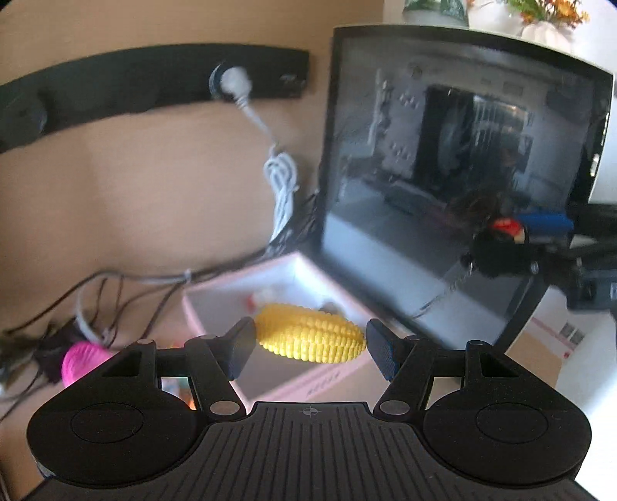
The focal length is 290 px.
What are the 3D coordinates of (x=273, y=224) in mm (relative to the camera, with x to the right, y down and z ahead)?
(-68, -58, 531)

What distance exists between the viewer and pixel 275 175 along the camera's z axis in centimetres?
47.2

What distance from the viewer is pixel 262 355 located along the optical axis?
375mm

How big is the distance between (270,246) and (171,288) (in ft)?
0.628

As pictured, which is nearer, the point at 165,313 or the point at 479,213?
the point at 479,213

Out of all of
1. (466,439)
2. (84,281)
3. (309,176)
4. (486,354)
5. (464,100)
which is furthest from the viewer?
(309,176)

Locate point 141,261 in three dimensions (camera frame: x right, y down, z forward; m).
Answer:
(-0.262, 0.009, 0.394)

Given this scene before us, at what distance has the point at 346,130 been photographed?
38.5cm

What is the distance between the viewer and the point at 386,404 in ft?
0.203

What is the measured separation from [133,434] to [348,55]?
43.1 cm

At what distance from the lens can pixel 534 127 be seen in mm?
195

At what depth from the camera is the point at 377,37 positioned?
28.3cm

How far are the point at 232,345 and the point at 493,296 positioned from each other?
12.21 inches

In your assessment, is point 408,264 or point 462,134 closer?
point 462,134

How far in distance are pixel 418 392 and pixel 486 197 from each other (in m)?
0.277

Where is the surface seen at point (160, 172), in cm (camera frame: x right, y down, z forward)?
(-21.0, -11.6, 35.7)

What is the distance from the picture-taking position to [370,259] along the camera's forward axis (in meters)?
0.436

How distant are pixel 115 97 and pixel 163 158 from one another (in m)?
0.119

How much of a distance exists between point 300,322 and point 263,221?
0.397 metres

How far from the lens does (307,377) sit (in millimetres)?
291

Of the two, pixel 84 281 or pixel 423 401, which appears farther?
pixel 84 281

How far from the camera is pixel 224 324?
41.7 centimetres

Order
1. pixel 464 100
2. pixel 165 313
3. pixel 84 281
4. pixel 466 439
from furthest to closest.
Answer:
pixel 165 313 > pixel 84 281 > pixel 464 100 > pixel 466 439
